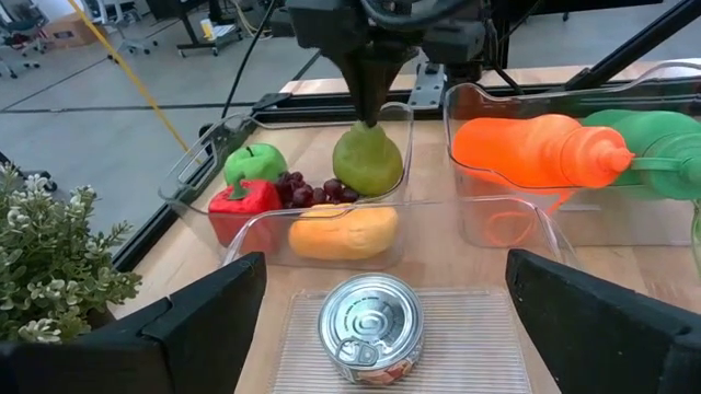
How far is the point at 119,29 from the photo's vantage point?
5036 mm

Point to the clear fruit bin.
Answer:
(208, 164)

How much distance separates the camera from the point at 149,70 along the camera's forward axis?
4110mm

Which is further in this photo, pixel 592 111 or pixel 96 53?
pixel 96 53

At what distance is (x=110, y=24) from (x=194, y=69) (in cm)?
229.6

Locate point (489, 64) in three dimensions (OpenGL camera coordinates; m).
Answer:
(0.239, 0.241, -0.622)

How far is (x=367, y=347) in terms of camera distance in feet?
0.899

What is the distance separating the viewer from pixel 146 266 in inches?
17.18

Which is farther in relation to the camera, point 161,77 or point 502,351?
point 161,77

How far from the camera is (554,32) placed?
2.557 metres

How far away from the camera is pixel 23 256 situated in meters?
0.227

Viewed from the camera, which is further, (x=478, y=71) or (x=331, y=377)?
(x=478, y=71)

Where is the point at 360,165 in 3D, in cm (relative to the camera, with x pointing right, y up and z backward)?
(0.8, 3.6, -37.4)

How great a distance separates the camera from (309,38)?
0.263 meters

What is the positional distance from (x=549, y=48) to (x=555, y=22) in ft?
1.867

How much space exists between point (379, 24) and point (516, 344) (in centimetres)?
27.1

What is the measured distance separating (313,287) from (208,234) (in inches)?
5.44

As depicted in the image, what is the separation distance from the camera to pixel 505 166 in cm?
32.2
